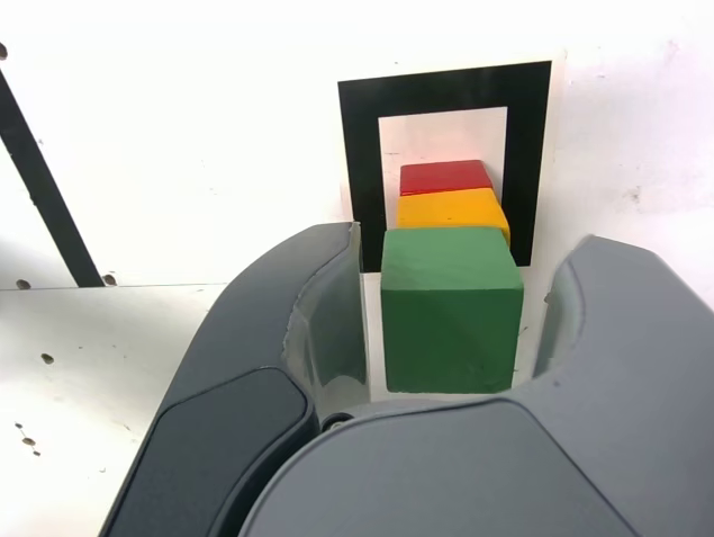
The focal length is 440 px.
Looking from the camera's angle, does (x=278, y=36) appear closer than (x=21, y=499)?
Yes

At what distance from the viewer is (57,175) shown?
248 mm

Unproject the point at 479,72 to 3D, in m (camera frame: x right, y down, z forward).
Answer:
(0.056, -0.090, 0.201)

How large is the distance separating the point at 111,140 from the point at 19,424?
0.294m

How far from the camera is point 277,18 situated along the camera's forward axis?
7.77 inches

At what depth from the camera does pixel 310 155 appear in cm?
22.9

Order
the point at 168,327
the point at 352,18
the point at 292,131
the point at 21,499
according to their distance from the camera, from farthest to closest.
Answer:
the point at 21,499, the point at 168,327, the point at 292,131, the point at 352,18

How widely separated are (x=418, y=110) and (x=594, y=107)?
8.1cm

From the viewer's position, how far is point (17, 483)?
0.423 meters

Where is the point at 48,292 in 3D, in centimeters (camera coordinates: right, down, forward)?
(-20.9, 1.6, 29.4)

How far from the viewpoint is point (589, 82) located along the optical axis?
0.651 ft

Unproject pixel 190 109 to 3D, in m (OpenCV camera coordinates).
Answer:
(-0.085, -0.081, 0.222)

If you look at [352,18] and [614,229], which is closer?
[352,18]

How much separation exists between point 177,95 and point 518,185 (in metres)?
0.180

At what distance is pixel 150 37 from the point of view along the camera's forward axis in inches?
8.13

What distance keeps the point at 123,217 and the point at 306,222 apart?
0.364ft

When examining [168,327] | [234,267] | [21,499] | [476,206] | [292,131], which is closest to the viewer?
[476,206]

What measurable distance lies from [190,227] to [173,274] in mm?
38

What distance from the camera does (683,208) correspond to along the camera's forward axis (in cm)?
22.3

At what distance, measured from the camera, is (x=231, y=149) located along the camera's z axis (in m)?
0.231

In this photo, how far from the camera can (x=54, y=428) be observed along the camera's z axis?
37.1cm

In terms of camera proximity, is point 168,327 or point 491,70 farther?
point 168,327

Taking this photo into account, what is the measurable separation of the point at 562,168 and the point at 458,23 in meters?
0.087
